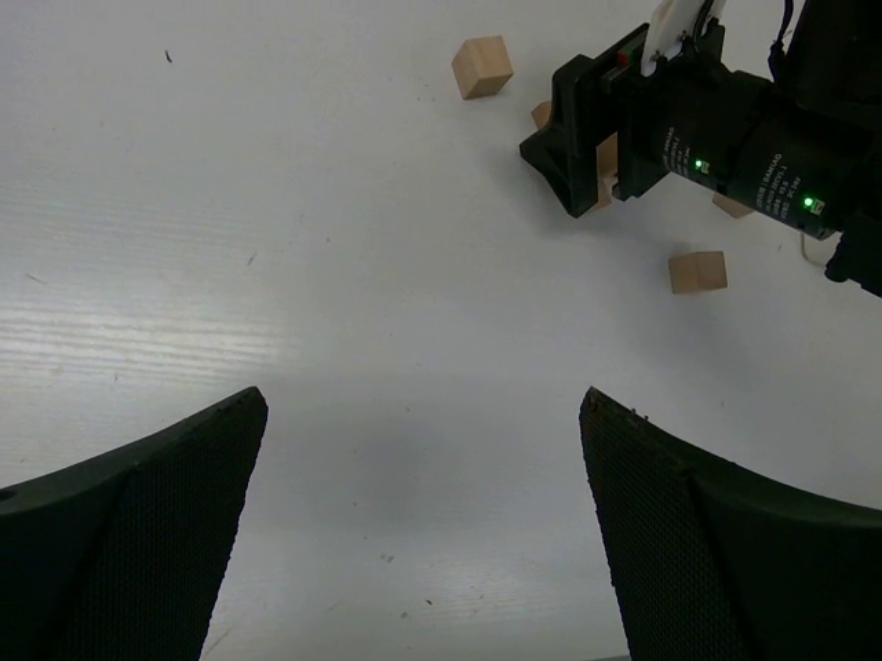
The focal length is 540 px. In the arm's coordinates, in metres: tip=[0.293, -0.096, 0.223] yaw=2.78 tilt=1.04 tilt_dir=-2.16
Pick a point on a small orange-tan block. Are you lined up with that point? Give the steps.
Small orange-tan block: pixel (483, 65)
Spot straight below the gripper: (315, 398)
Error right in the picture ≈ 0.100 m
Error up in the picture ≈ 0.229 m
Picture right, in the arm's axes = (cos(yaw), sin(yaw)) = (cos(2.78), sin(2.78)) = (-0.935, 0.354)
Picture up, in the arm's axes = (-sin(yaw), cos(yaw)) = (-0.354, -0.935)
Move = error right × picture right + error up × picture up = 0.100 × (-0.935, 0.354) + 0.229 × (-0.354, -0.935) = (-0.175, -0.179) m
Goal = tip + move = (0.293, -0.096) + (-0.175, -0.179) = (0.118, -0.275) m
Distance to move = √((-0.175)² + (-0.179)²) = 0.250 m
Lined up (within 0.02 m)? 0.250 ≥ 0.02, so no
